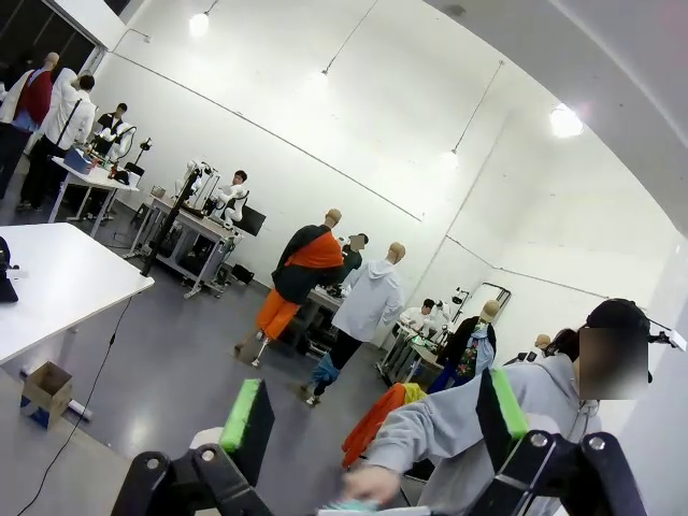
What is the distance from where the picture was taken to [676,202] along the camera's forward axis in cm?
164.1

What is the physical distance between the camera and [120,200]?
6348 millimetres

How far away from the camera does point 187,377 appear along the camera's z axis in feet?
9.463

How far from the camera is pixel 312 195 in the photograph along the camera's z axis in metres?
6.173

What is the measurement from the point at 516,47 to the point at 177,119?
6186 millimetres

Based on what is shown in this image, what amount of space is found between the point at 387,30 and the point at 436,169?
2.508 meters

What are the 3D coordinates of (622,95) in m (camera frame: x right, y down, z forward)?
(1.146, -0.773, 1.228)

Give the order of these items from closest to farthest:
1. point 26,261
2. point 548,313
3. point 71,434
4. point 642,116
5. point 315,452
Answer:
point 26,261
point 642,116
point 71,434
point 315,452
point 548,313

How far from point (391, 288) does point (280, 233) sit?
345.6 centimetres

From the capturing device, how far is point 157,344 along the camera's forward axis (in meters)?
3.065

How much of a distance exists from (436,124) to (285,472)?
5.517m

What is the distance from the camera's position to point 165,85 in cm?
580.8

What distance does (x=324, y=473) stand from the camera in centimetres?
251.3

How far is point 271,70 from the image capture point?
5704 mm

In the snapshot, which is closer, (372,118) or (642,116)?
(642,116)

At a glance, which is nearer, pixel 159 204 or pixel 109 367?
pixel 109 367

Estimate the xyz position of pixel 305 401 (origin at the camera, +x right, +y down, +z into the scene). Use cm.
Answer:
(-44.4, 119.3, 359.5)

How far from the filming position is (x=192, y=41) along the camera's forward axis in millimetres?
5603

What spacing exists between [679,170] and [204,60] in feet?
22.418

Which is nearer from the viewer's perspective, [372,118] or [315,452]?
[315,452]

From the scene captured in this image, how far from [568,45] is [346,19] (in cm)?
553.3

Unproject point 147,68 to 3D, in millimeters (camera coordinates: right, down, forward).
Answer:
(-3749, -3849, 5724)

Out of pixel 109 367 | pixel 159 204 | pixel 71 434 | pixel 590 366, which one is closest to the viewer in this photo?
pixel 590 366
